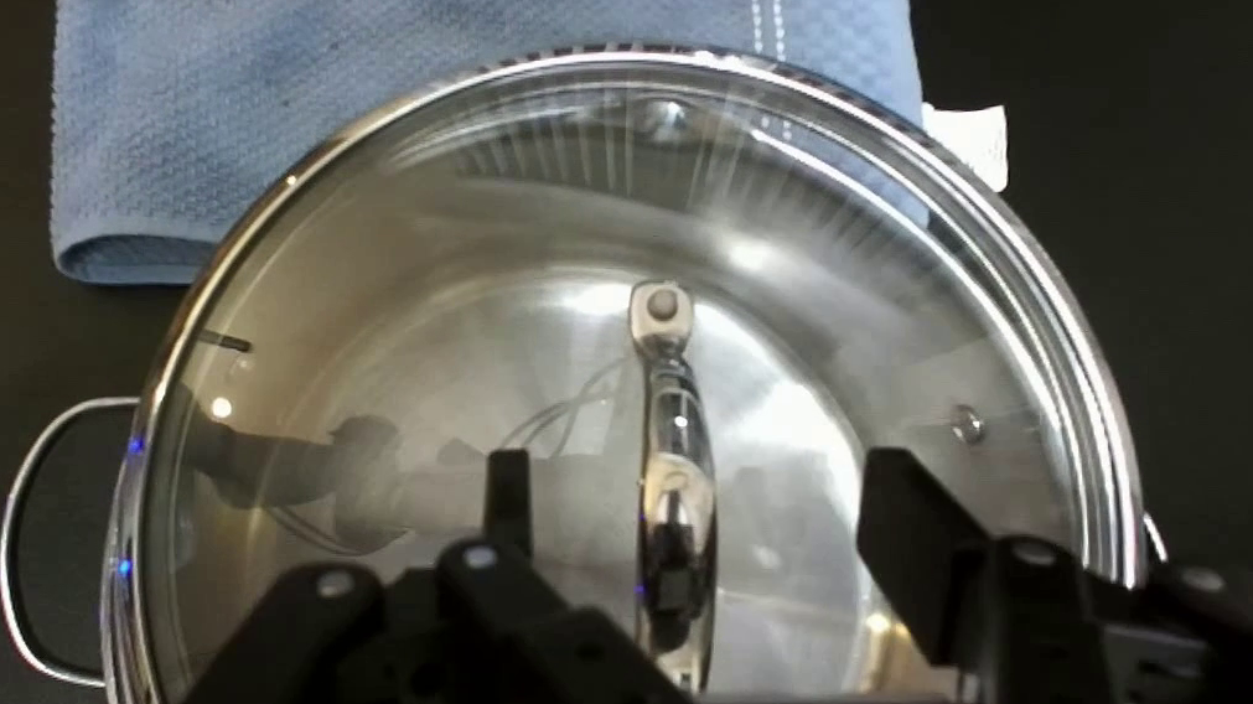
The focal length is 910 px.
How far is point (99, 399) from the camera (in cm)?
32.7
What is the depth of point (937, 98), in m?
0.37
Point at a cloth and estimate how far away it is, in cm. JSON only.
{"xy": [222, 63], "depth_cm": 34.0}
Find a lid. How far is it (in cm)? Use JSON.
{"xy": [724, 153], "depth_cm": 21.0}
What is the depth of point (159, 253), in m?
0.33
